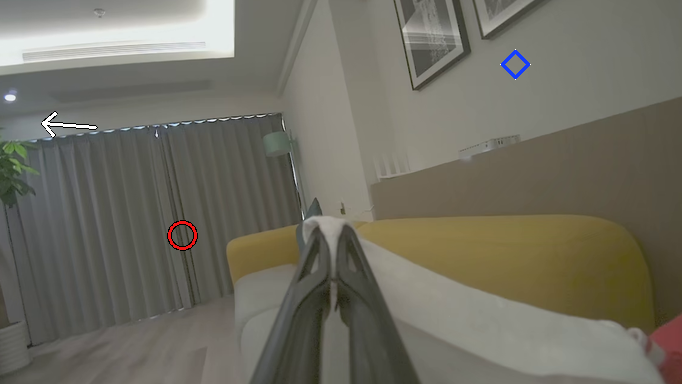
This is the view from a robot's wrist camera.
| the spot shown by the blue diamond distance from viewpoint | 1.2 m. |
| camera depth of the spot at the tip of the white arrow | 2.9 m. |
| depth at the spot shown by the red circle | 3.3 m. |
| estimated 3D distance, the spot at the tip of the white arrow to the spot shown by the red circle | 1.9 m. |
